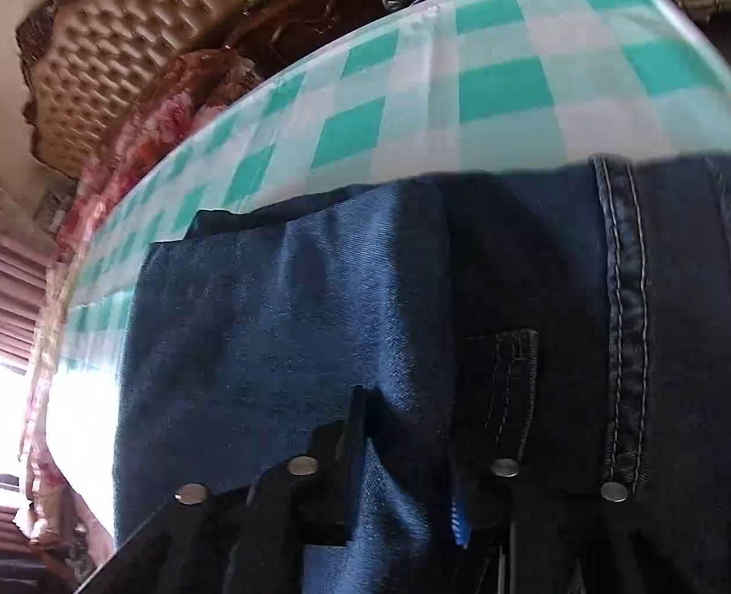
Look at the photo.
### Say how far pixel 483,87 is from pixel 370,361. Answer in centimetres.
18.4 cm

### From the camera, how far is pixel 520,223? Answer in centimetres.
11.3 cm

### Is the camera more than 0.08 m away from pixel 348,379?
yes

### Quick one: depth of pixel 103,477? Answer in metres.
0.316 m

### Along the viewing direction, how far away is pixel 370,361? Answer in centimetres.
11.6 cm

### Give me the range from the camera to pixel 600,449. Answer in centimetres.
8.1 cm

